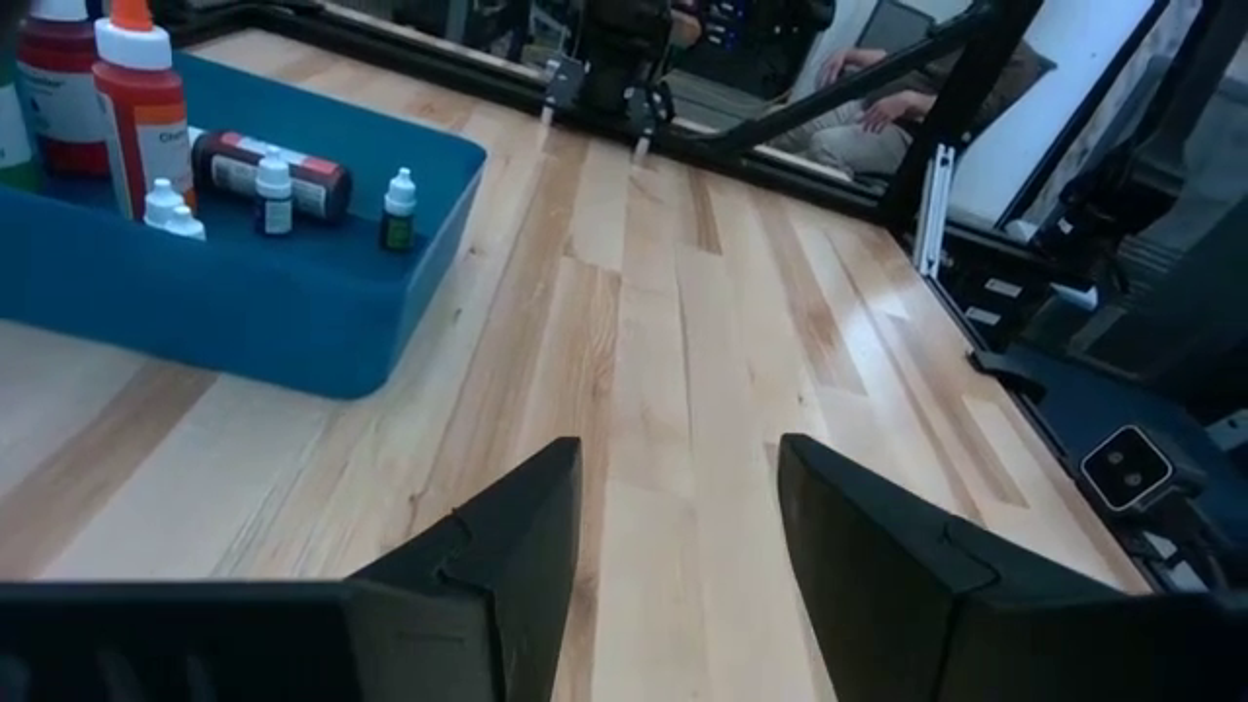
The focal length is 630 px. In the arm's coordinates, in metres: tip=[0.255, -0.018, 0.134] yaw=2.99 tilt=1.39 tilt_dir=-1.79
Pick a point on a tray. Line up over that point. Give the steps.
Tray: pixel (293, 293)
Spot straight below the gripper: below the image
Offset right in the image ≈ -0.124 m
Offset up in the image ≈ 0.137 m
Image right, in the arm's axes = (cos(yaw), sin(yaw)) = (cos(2.99), sin(2.99)) = (-0.989, 0.151)
Image up, in the arm's axes = (-sin(yaw), cos(yaw)) = (-0.151, -0.989)
Move = offset right · image right + offset up · image up = -0.124 · (-0.989, 0.151) + 0.137 · (-0.151, -0.989) = (0.102, -0.154) m
New position = tip + move = (0.255, -0.018) + (0.102, -0.154) = (0.357, -0.172) m
Distance to move = √(0.102² + (-0.154)²) = 0.185 m
Lined up to begin with (within 0.02 m)? 0.185 ≥ 0.02, so no
